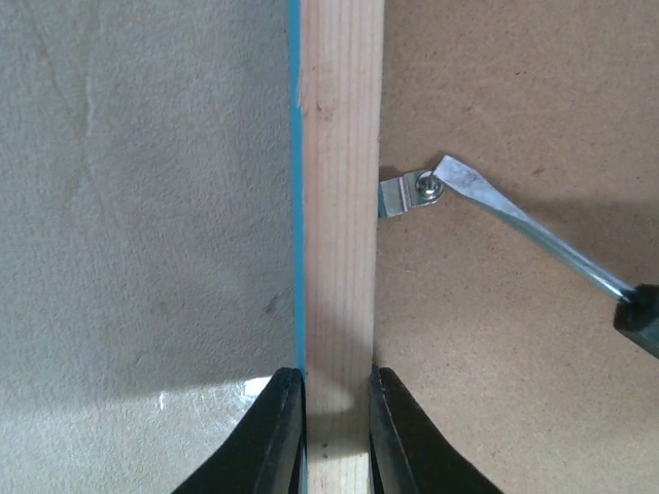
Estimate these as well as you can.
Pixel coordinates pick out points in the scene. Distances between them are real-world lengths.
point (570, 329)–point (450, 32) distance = 0.079 m
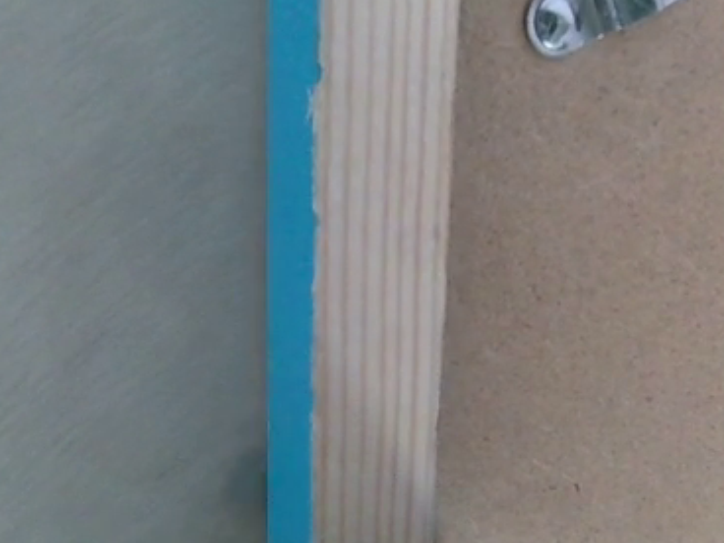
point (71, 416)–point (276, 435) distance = 0.026 m
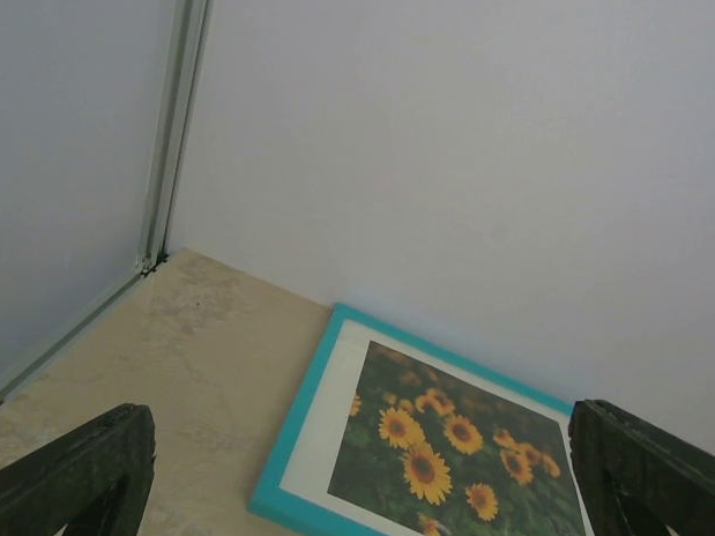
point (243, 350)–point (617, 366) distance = 0.544 m
